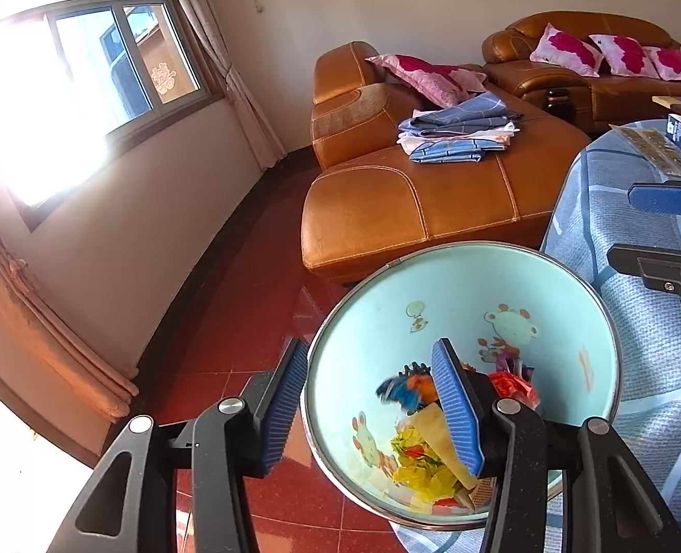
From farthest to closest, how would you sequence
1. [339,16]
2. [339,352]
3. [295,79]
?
[295,79] → [339,16] → [339,352]

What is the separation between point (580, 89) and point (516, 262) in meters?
1.85

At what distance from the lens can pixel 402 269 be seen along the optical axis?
10.94 inches

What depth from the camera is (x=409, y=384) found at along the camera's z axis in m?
0.30

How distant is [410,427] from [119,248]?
1443 mm

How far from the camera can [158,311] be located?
1384 mm

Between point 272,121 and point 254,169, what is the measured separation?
1.634 ft

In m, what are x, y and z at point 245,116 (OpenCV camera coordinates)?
(-0.783, -1.271, 2.242)

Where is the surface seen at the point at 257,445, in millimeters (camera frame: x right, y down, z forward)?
(-21, 42, 69)

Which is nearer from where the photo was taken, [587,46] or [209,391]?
[209,391]

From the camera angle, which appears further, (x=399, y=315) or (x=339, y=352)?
(x=399, y=315)

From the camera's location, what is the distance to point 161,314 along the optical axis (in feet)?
4.58

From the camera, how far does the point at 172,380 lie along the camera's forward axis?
1.19 meters

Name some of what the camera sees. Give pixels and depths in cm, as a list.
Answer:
- basin (595, 300): 16.5 cm

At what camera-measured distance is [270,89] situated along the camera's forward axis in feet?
7.66

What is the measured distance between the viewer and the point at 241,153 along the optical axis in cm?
228.9

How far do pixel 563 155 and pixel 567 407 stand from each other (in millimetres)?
798

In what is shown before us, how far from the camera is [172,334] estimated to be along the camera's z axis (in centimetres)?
141.6
